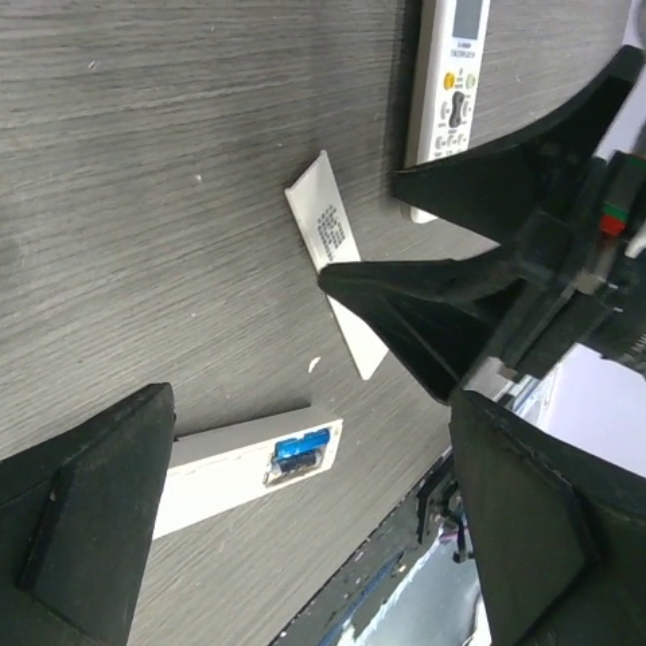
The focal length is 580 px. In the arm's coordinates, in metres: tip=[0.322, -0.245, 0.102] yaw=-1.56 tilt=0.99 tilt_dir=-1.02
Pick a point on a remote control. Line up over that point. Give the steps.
Remote control: at (444, 86)
Going straight down, the gripper lands at: (105, 312)
Offset right in the picture: about 0.186 m
Offset up in the picture: about 0.067 m
Picture right, in the arm's axes = (cos(yaw), sin(yaw)) = (cos(-1.56), sin(-1.56)) = (0.011, -1.000)
Picture up, in the arm's axes = (-sin(yaw), cos(yaw)) = (1.000, 0.011)
Move = offset right * picture right + offset up * picture up = 0.186 * (0.011, -1.000) + 0.067 * (1.000, 0.011) = (0.069, -0.185) m
Goal = tip + move = (0.322, -0.245) + (0.069, -0.185) = (0.391, -0.430) m
Length of the move = sqrt(0.069^2 + (-0.185)^2) = 0.197 m
Lined up before the move (within 0.02 m)? 0.197 >= 0.02, so no
